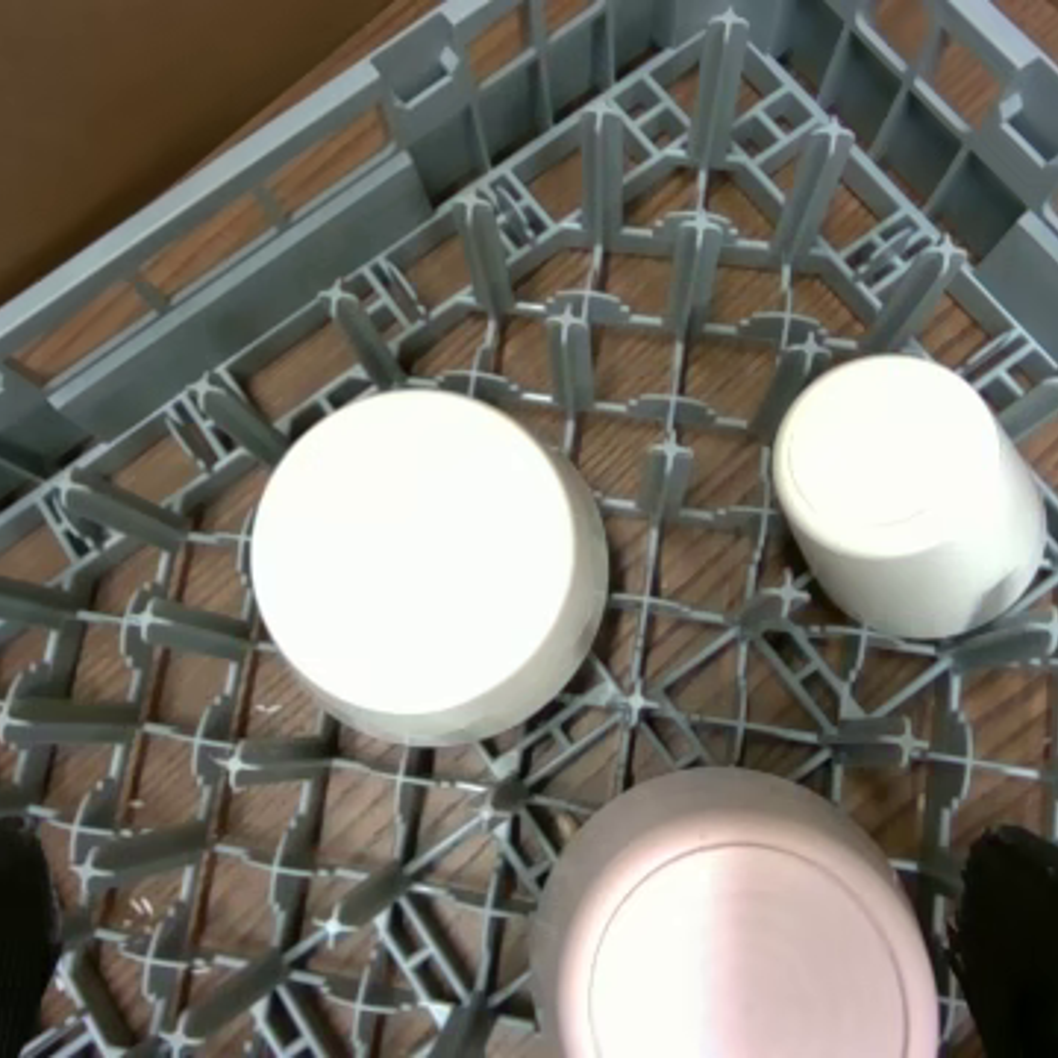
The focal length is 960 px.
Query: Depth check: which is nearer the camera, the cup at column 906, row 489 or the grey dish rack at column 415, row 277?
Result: The cup
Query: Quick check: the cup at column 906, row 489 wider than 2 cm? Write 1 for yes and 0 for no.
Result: 1
